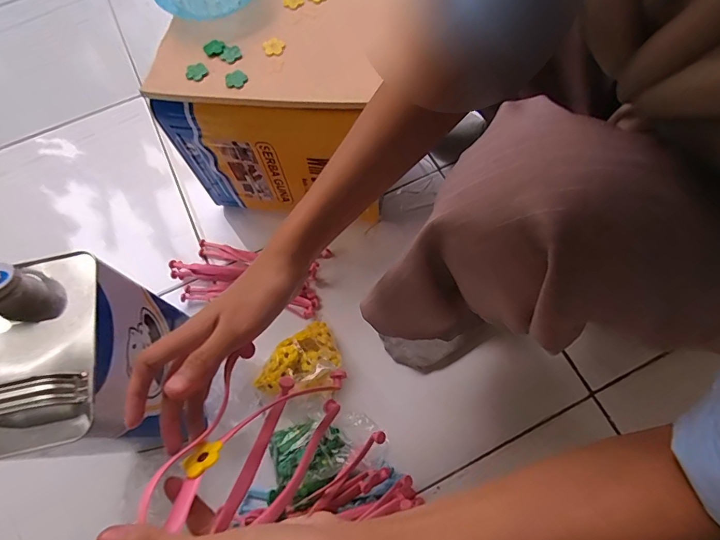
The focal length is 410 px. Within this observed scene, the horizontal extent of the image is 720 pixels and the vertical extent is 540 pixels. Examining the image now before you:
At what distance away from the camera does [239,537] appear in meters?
0.19

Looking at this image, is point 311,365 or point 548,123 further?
point 311,365

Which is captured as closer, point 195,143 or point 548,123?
point 548,123

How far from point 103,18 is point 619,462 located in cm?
122.4

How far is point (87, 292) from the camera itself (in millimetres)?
377

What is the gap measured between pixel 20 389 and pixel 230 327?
0.21 metres

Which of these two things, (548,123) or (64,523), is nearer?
(548,123)

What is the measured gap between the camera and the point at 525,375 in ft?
1.81

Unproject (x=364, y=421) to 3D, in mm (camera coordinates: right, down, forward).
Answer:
(5, 174, 477)

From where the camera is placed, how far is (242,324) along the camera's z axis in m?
0.26

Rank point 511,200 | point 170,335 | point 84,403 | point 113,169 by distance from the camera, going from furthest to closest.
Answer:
point 113,169 > point 84,403 > point 170,335 > point 511,200

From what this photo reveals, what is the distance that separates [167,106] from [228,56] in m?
0.09

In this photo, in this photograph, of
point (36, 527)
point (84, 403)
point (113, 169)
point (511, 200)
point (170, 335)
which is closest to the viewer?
point (511, 200)

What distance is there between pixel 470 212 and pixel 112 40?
3.802 feet

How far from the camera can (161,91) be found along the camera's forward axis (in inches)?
16.79

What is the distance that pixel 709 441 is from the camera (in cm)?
20.7

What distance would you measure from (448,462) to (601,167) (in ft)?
1.43

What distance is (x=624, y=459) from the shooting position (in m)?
0.23

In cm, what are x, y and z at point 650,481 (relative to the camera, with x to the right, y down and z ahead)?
(15.2, 11.0, 21.6)

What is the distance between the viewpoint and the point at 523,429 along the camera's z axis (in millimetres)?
532

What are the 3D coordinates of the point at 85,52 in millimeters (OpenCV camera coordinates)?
(-654, -519, 984)

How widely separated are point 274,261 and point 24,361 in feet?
0.83

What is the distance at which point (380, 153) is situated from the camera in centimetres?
29.6
